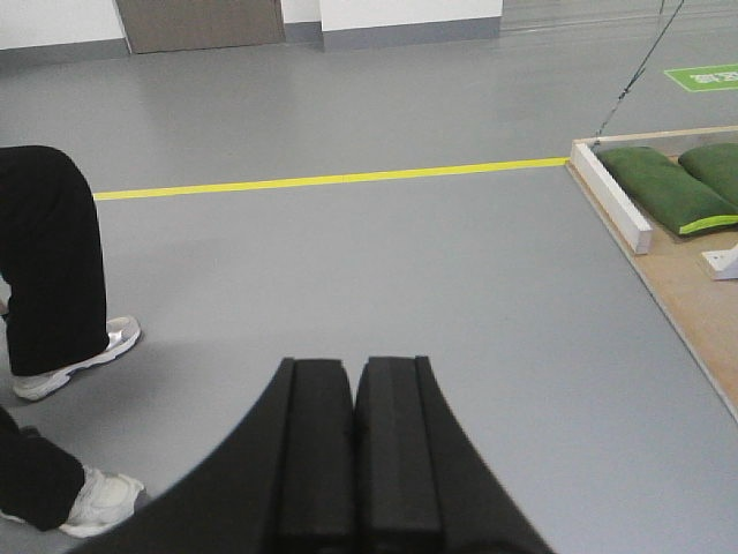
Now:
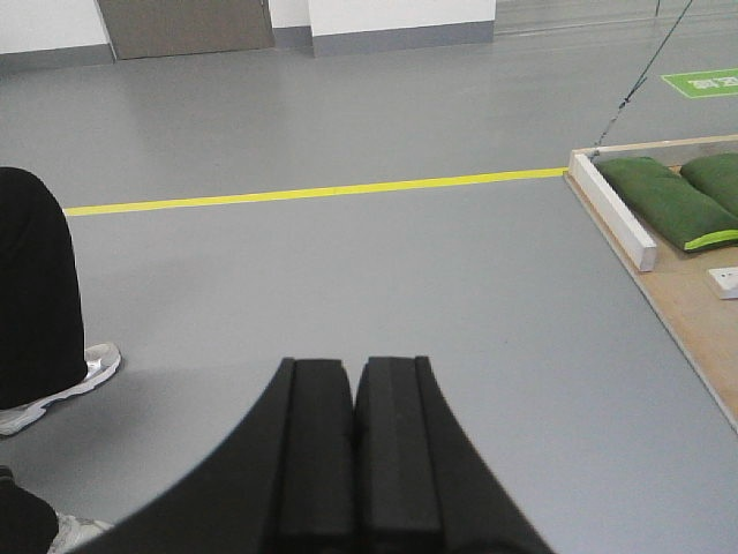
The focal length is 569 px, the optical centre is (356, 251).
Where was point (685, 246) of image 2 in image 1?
[680, 230]
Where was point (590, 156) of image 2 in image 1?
[591, 145]
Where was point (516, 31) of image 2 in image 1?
[522, 27]
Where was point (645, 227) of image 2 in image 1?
[642, 213]
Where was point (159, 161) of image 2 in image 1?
[174, 150]
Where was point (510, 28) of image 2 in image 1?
[516, 24]
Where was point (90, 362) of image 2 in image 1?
[111, 334]
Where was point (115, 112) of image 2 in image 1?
[131, 104]
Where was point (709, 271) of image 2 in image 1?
[703, 254]
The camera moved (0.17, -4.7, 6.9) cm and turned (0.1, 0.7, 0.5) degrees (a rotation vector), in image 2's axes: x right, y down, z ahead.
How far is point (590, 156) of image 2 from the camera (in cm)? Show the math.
Same point in image 1: (591, 145)
Lens distortion: small
Corrected for the turn = (591, 145) rotated by (-0.1, -0.7, -0.5) degrees = (582, 145)
Disparity in y = 145 - 156 = -11 px
Pixels from centre = 145 - 251 = -106 px
Depth = (focal length * move down - pixels from centre * move ahead) / disparity = (569 * (-4.7) - (-106) * 6.9) / (-11) = (-2674.3 - (-731.4)) / (-11) = -1942.9 / (-11) = 176.6 cm
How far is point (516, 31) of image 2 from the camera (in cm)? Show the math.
Same point in image 1: (522, 27)
Lens distortion: small
Corrected for the turn = (522, 27) rotated by (-0.1, -0.7, -0.5) degrees = (512, 28)
Disparity in x = 512 - 516 = -4 px, too small to triangulate
Depth by eye: about 308.8 cm
